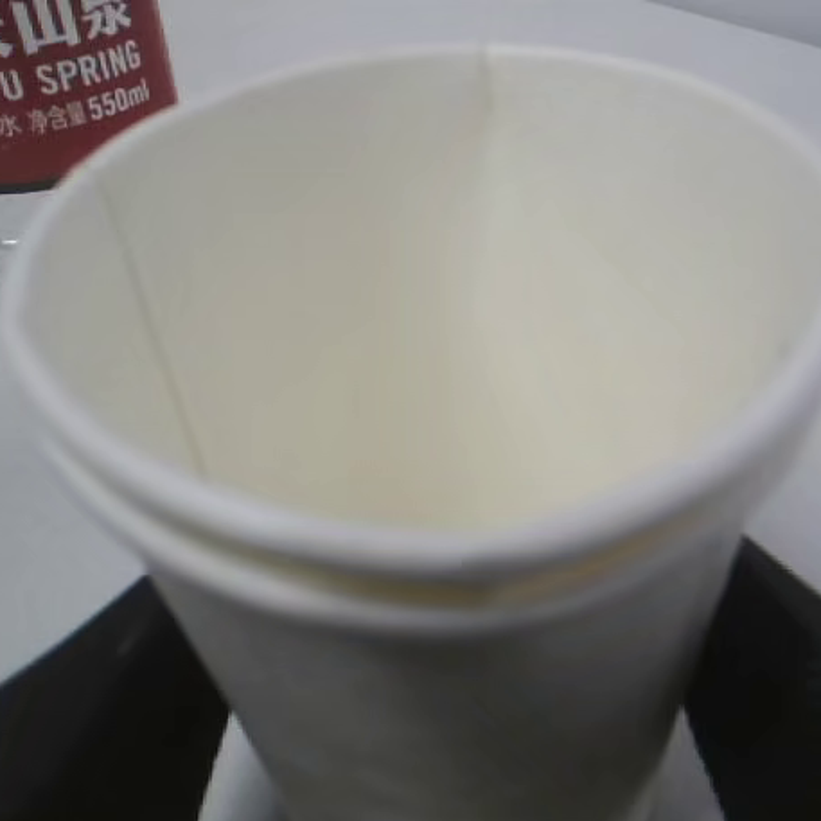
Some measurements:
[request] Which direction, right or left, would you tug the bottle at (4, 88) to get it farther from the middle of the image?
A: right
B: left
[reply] B
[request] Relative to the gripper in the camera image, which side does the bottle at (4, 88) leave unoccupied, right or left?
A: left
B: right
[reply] B
